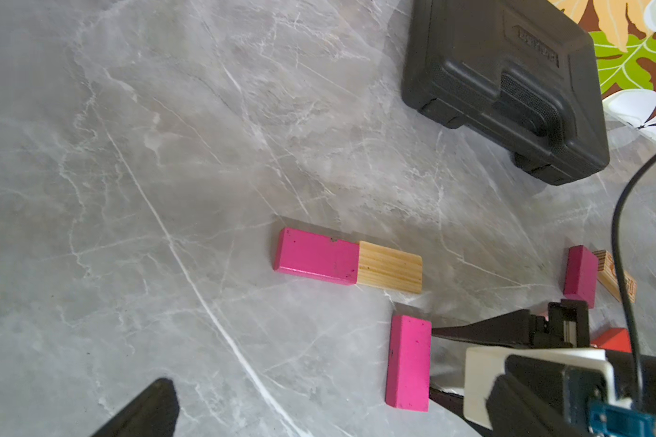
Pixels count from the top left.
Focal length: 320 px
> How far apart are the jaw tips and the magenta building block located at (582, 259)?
~38.3 cm
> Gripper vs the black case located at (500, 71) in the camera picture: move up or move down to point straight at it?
up
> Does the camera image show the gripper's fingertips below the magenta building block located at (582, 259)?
yes
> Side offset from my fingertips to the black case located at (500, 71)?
15.5 cm right
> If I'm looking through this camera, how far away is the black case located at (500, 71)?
~29.4 cm
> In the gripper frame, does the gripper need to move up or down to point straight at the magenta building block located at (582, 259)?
down
